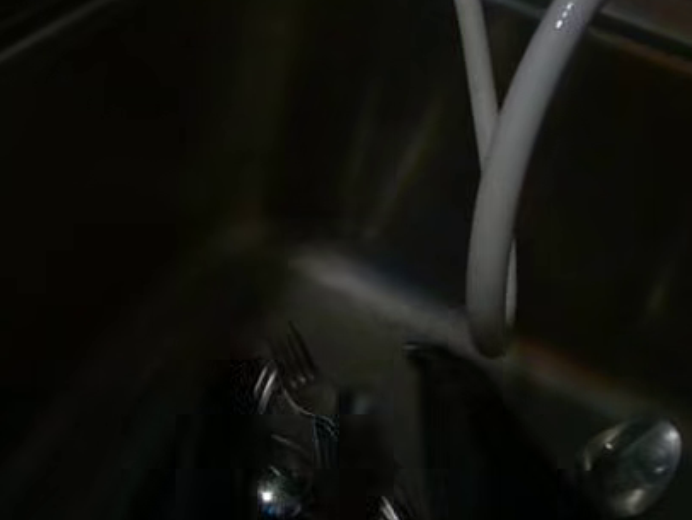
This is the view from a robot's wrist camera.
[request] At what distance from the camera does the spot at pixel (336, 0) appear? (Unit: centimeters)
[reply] 30.3
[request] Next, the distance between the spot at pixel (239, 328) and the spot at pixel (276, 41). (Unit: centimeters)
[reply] 14.9
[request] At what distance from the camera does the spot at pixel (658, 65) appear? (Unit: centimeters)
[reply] 29.3
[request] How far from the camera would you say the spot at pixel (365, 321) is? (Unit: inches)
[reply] 15.3
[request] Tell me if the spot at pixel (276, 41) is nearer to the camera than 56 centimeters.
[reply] Yes
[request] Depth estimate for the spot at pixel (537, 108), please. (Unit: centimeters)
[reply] 17.4
